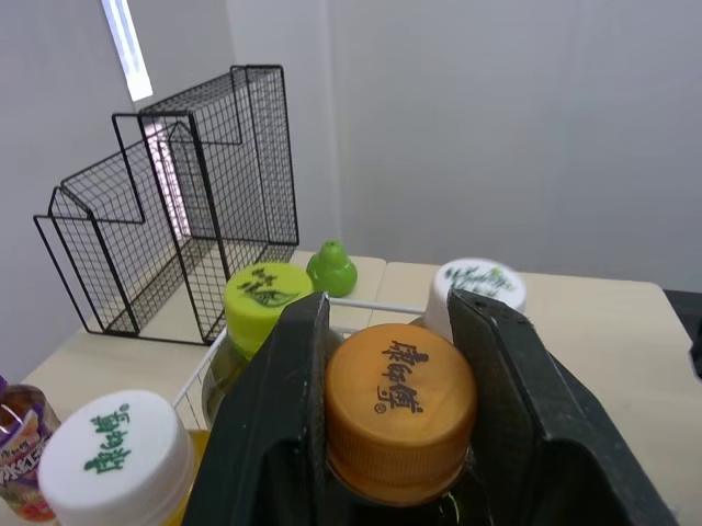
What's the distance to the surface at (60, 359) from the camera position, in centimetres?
54.2
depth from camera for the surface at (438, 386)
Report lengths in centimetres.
7.7
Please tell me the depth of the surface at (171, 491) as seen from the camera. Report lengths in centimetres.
9.7
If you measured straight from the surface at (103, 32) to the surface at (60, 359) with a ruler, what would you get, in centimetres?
55.5
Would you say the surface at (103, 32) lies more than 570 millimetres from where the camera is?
Yes.
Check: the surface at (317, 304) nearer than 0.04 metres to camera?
No.
